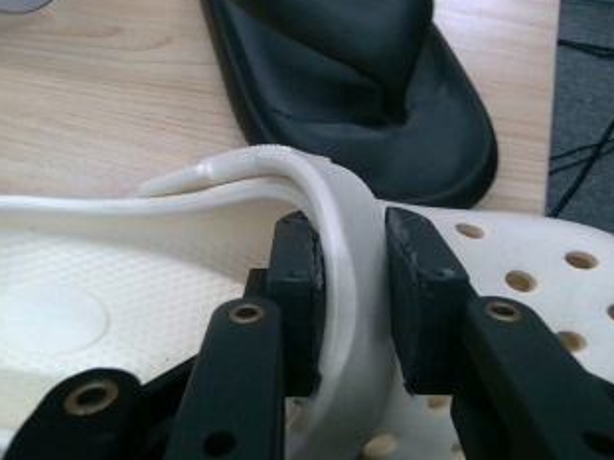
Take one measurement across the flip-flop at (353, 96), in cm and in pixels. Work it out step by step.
Actual size: about 12.1 cm
Opposite edges: (230, 96), (478, 96)
Size in pixels = 478 - 230 = 248 px
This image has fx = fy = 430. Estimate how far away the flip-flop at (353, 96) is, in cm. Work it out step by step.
Depth = focal length * actual size / size in pixels = 430 * 12.1 / 248 = 21.0 cm
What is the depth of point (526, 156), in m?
0.216
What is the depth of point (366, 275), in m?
0.091
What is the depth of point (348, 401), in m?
0.087
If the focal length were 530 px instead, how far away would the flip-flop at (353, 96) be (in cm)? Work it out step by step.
Depth = focal length * actual size / size in pixels = 530 * 12.1 / 248 = 25.9 cm
